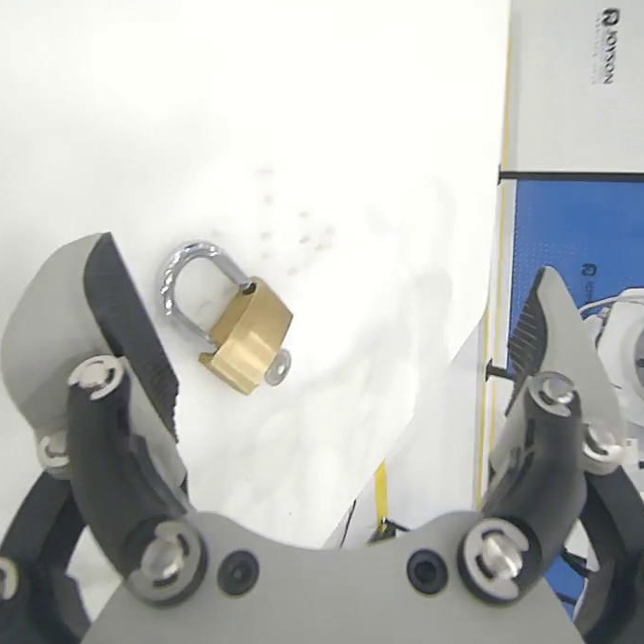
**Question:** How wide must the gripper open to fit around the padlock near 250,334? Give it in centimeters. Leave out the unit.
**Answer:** 3.8

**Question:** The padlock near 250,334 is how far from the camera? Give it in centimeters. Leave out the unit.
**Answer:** 19.7

